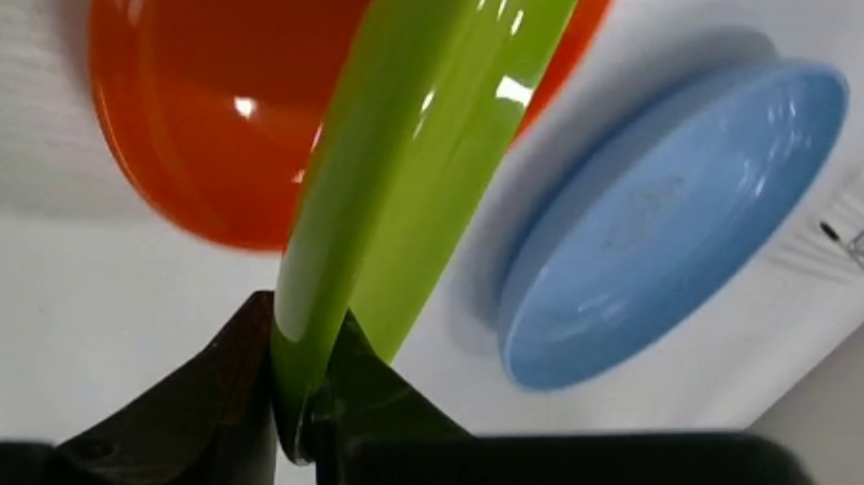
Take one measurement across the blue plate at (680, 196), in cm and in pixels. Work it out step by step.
Actual span ≈ 18.2 cm
Edges: (505, 361), (820, 65)
Span in pixels = √((820 - 505)² + (361 - 65)²) = 432 px
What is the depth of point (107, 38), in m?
0.158
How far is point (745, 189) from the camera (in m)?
0.393
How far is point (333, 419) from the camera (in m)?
0.082
